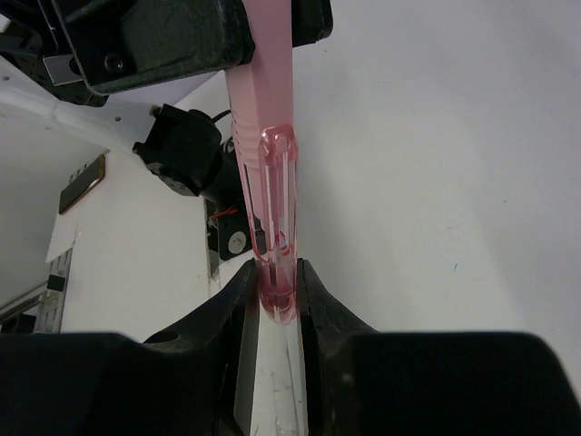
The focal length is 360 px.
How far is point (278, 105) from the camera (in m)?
0.087
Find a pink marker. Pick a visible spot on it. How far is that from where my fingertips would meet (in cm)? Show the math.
Where the fingertips would meet: at (279, 267), depth ≈ 14.9 cm
Pink marker: at (260, 84), depth ≈ 8.4 cm
Forward = object depth - fingertip depth = 8.4 - 14.9 = -6.5 cm
Right of the fingertips ≈ -0.2 cm
Down from the fingertips ≈ -5.1 cm
Distance = √(forward² + right² + down²) = √((-6.5)² + (-0.2)² + (-5.1)²) = 8.3 cm
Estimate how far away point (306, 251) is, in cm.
40.3
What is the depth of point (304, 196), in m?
0.435
